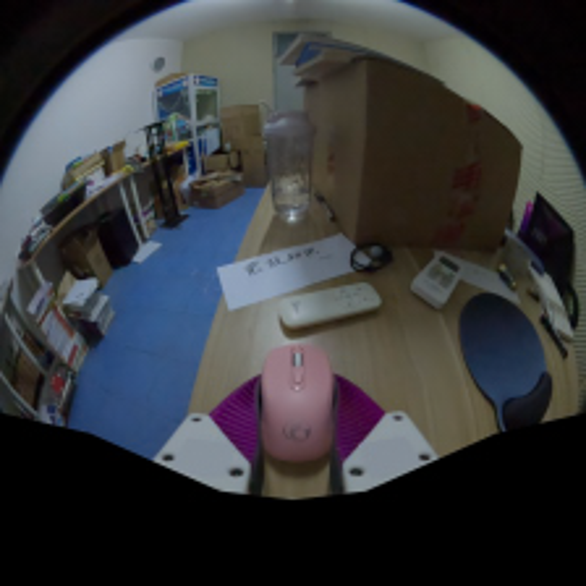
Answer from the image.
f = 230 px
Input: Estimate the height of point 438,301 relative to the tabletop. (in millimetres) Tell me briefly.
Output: It's 16 mm up.
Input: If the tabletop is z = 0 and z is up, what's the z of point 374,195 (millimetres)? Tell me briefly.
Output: Its height is 93 mm.
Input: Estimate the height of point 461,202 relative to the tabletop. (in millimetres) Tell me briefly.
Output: It's 104 mm up.
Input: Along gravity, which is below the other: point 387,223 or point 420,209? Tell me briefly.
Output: Point 387,223 is lower.
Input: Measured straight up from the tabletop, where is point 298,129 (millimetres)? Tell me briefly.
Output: Its height is 182 mm.
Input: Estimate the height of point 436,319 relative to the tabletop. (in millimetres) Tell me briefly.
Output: Its height is 0 mm.
